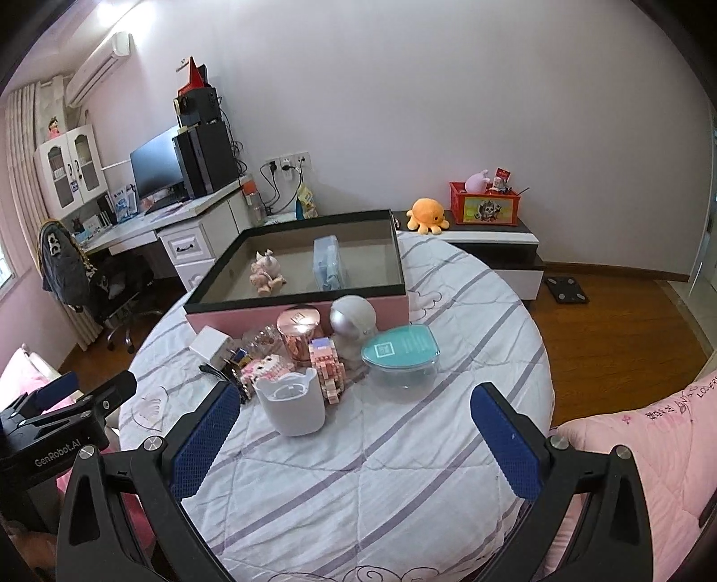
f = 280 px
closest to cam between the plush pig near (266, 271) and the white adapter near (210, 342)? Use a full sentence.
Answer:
Between the white adapter near (210, 342) and the plush pig near (266, 271), the nearer to the camera turns out to be the white adapter.
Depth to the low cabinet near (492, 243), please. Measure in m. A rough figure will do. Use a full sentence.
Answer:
Seen from the camera, the low cabinet near (492, 243) lies at a depth of 1.07 m.
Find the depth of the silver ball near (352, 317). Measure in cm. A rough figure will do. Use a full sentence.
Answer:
The silver ball near (352, 317) has a depth from the camera of 25 cm.
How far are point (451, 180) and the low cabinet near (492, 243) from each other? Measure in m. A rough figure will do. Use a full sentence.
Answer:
The straight-line distance between point (451, 180) and the low cabinet near (492, 243) is 0.44 m.
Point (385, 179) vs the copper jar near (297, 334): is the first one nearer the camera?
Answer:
no
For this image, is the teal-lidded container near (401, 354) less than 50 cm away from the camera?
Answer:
yes
